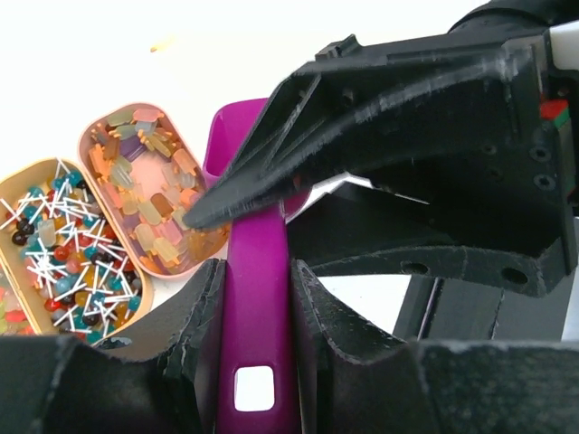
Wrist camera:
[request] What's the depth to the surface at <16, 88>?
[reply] The camera sees the surface at <16, 88> at a depth of 17.3in.
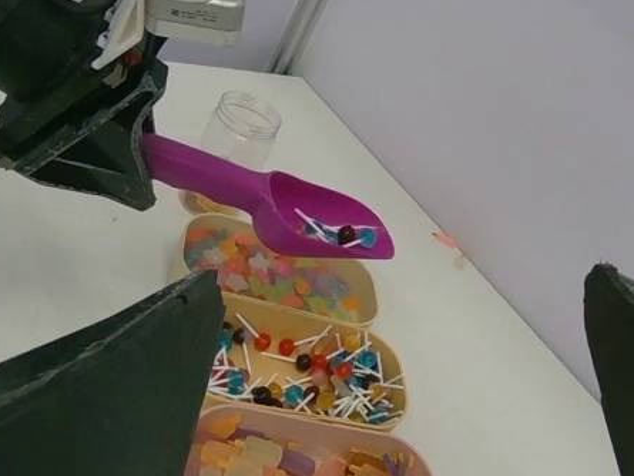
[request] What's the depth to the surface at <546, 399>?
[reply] The camera sees the surface at <546, 399> at a depth of 26.0in.
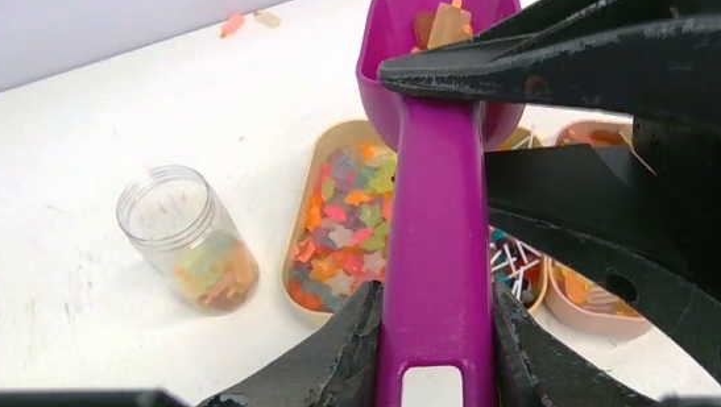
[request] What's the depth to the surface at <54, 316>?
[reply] The camera sees the surface at <54, 316> at a depth of 19.9in.
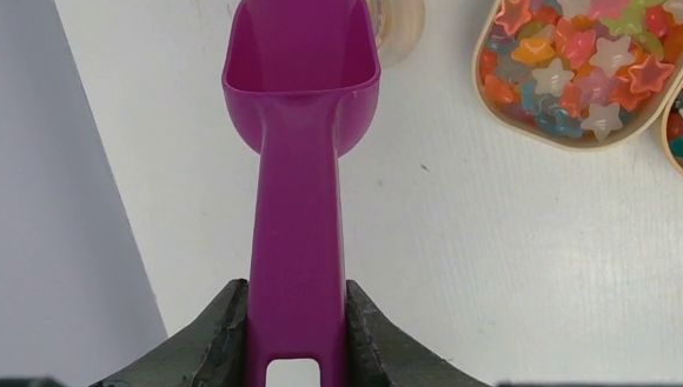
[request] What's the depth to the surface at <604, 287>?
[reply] The camera sees the surface at <604, 287> at a depth of 14.1in.
